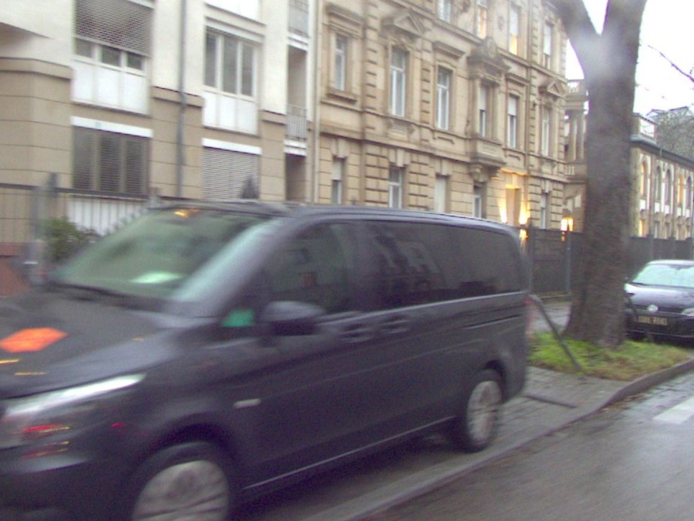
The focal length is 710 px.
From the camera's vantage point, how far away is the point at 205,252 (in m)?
5.52

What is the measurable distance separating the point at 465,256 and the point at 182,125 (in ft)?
41.6

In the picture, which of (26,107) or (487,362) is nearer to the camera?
(487,362)

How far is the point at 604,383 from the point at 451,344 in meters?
3.83

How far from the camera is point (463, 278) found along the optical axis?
5.64m

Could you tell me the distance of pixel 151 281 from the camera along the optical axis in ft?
13.1

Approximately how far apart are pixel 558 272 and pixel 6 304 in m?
18.2

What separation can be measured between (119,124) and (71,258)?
38.7 feet

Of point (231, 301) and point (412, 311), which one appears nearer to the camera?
point (231, 301)

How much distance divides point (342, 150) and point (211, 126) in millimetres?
5462

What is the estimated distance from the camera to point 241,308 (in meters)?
3.72

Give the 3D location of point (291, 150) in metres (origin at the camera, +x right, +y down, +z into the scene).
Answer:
(-1.63, -3.08, 20.79)

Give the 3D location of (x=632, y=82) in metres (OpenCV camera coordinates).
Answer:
(3.76, -2.30, 10.10)

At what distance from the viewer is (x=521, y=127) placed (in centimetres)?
3239

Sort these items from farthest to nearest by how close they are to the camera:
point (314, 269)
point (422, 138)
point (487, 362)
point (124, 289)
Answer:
point (422, 138) > point (487, 362) > point (314, 269) > point (124, 289)

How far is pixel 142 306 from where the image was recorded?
358cm

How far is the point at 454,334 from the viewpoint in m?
5.38

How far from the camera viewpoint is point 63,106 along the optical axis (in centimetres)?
1436

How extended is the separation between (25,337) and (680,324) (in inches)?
469

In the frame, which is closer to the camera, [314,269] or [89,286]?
[89,286]

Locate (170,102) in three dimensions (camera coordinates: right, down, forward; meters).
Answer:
(-4.25, -3.67, 16.70)

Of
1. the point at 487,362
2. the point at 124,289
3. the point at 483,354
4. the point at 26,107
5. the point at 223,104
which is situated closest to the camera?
the point at 124,289

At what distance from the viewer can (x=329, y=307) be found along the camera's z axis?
179 inches
